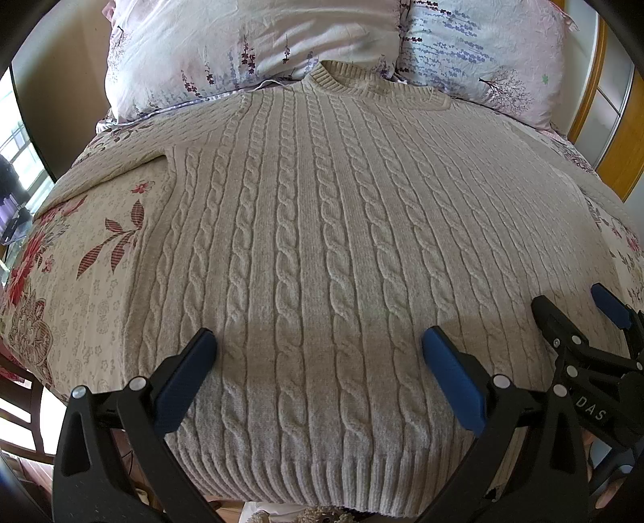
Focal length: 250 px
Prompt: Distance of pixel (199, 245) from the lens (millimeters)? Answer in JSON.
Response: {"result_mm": 135}

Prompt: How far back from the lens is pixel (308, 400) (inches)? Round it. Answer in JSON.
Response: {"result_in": 4}

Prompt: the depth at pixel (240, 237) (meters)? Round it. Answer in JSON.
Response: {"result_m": 0.14}

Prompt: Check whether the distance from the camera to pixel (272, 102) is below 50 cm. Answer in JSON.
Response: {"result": true}

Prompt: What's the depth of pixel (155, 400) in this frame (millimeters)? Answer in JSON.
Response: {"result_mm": 57}

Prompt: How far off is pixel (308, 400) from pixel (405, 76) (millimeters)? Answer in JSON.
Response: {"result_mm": 466}

